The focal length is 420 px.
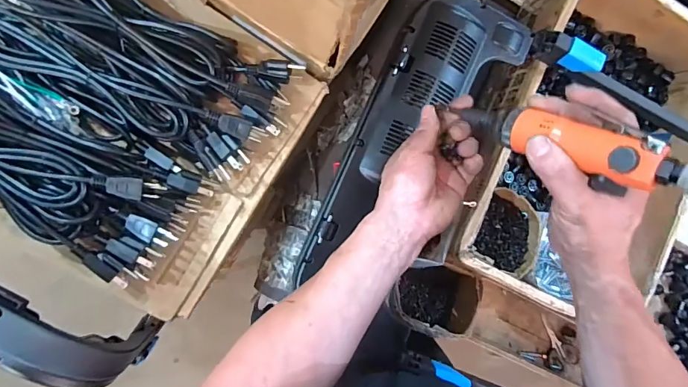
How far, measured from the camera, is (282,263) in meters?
0.572

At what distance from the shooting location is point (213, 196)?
50.9 centimetres

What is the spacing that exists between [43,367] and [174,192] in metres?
0.196

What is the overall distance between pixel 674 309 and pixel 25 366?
106.4cm

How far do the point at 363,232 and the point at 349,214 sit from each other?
3.88 inches

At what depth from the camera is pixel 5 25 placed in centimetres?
43.7

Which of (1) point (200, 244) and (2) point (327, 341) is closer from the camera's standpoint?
(2) point (327, 341)

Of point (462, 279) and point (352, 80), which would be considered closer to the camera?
point (352, 80)

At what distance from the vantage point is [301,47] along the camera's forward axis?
469 millimetres

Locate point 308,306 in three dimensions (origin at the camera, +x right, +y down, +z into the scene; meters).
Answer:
(-0.034, 0.109, 0.408)

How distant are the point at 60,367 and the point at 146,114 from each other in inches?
10.46

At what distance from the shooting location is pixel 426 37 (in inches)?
20.86

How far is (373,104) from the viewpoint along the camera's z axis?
53.4 centimetres

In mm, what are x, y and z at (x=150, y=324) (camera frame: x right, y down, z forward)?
(-232, 157, 510)

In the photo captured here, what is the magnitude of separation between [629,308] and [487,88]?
508 millimetres

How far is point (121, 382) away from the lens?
4.584ft

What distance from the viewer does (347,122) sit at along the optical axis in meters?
0.570

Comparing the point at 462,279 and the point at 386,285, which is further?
the point at 462,279

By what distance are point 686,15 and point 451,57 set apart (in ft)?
1.461

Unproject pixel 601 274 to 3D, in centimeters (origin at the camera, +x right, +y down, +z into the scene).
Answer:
(21.8, 6.8, 35.4)

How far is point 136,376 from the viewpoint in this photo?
1380mm

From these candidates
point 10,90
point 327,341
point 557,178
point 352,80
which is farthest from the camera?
point 352,80

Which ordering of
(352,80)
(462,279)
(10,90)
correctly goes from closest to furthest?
(10,90) < (352,80) < (462,279)
